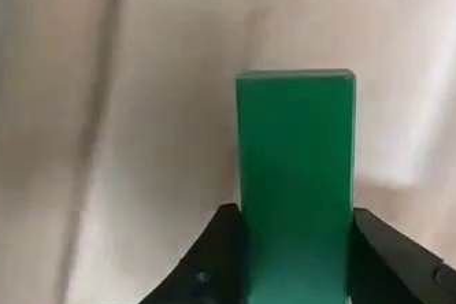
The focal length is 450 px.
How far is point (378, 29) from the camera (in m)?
0.114
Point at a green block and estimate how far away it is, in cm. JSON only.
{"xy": [295, 103], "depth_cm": 8.6}
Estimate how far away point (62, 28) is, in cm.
9.9
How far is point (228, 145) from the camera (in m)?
0.115
